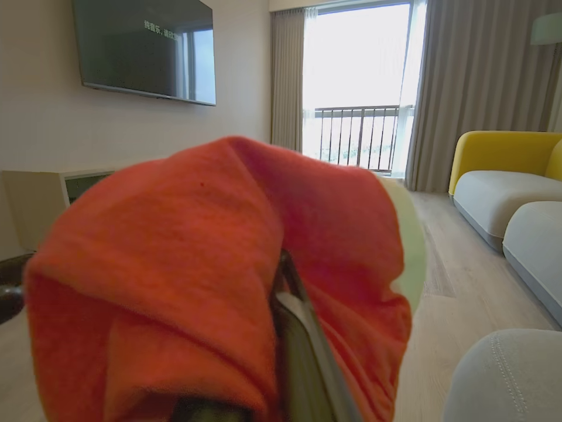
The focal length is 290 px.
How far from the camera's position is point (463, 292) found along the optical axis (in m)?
1.217

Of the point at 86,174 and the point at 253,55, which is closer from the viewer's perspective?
the point at 86,174

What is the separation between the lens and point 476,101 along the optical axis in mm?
2911

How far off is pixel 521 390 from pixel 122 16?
79.90 inches

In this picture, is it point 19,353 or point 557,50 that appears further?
point 557,50

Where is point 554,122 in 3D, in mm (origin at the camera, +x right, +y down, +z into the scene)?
(2449, -797, 2652)

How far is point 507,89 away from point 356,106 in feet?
4.590

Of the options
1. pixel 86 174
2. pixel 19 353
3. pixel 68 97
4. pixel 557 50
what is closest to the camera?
pixel 19 353

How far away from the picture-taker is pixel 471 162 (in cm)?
235.8

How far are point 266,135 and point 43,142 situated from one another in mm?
2475

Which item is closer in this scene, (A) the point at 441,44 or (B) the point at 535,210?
(B) the point at 535,210

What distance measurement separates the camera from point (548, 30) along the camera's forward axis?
251.5 cm

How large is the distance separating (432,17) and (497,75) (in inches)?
32.85

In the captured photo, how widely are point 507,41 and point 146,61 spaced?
124.82 inches

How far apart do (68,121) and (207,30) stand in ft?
4.343

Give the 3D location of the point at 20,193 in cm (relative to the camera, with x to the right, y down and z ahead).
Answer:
(-107.9, -7.4, 112.1)

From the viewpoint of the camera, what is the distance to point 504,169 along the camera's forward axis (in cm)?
226.0

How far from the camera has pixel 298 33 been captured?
10.410ft

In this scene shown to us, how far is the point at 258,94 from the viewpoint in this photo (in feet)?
10.415

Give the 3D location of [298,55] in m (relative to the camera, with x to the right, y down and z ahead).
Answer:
(0.191, -1.719, 3.225)

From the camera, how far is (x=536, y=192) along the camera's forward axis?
4.723 ft

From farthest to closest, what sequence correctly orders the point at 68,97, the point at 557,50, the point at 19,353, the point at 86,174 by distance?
the point at 557,50
the point at 68,97
the point at 86,174
the point at 19,353

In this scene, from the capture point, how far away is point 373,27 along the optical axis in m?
3.108
